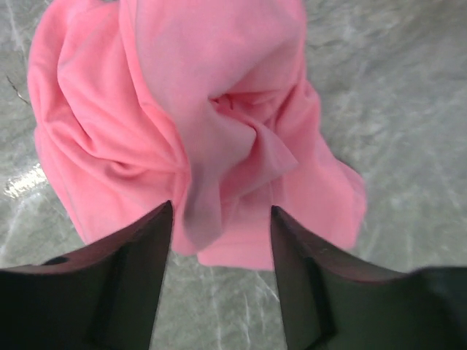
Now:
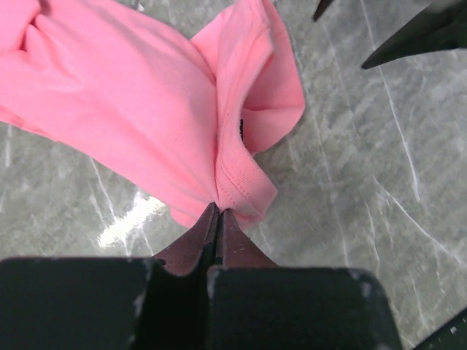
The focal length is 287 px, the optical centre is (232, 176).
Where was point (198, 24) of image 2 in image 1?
hidden
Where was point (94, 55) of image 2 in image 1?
out of view
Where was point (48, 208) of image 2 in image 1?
out of view
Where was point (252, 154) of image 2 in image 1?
hidden
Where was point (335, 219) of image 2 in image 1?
[213, 309]
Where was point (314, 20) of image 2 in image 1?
moved
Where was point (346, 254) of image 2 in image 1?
[219, 338]
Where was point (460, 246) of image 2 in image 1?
hidden
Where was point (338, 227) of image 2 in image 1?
[214, 316]
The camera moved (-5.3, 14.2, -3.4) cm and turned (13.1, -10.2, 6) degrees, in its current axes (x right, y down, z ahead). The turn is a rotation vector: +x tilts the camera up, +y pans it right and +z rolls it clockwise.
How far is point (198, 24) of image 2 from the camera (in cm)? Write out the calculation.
In image 1: hidden, so can't triangulate
Depth by eye ≈ 27.3 cm
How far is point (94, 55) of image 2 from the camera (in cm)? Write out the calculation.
In image 1: out of view, so can't triangulate
Depth by eye ≈ 23.4 cm
